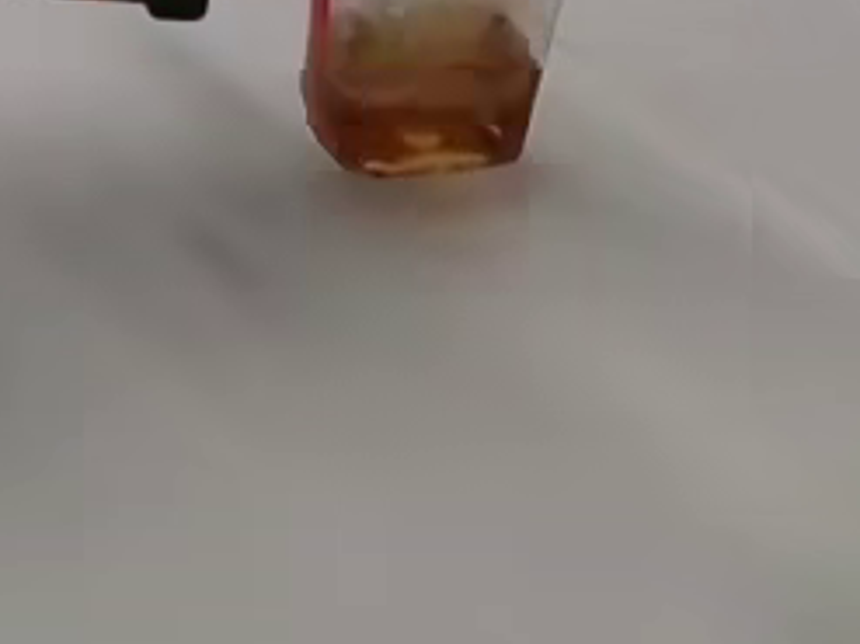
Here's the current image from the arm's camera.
Input: From this photo, how wide is the drink at column 419, row 116? No need to be exact.
Output: 6 cm.
Input: Camera-to-drink at column 419, row 116 range? No need to be exact.
Output: 36 cm.
